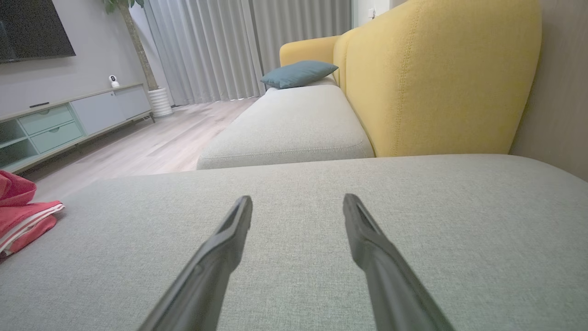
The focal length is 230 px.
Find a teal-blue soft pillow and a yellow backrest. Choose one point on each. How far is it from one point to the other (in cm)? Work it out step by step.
Teal-blue soft pillow: pixel (303, 72), depth ≈ 162.7 cm
Yellow backrest: pixel (435, 76), depth ≈ 47.0 cm
Gap in the image plane ≈ 62.0 cm
Depth gap = 162.7 − 47.0 = 115.7 cm
Total distance = √(gap in the image plane² + depth gap²) = √(62.0² + 115.7²) = 131.3 cm
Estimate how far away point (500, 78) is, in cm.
45.5
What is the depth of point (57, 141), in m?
1.803
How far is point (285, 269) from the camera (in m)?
0.243
